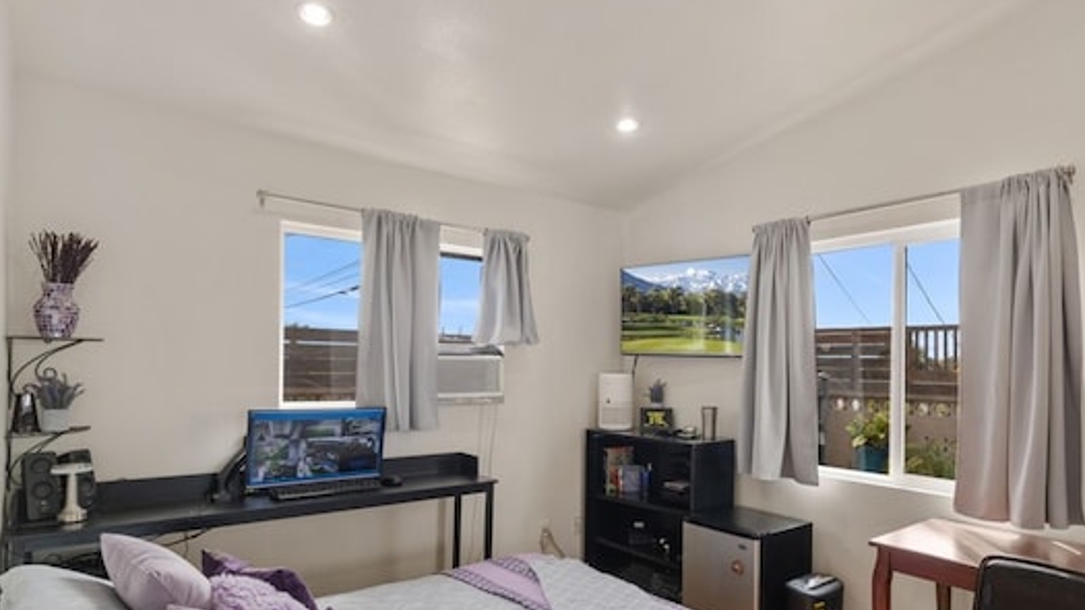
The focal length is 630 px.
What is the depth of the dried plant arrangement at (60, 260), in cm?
240.8
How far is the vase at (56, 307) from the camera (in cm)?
234.8
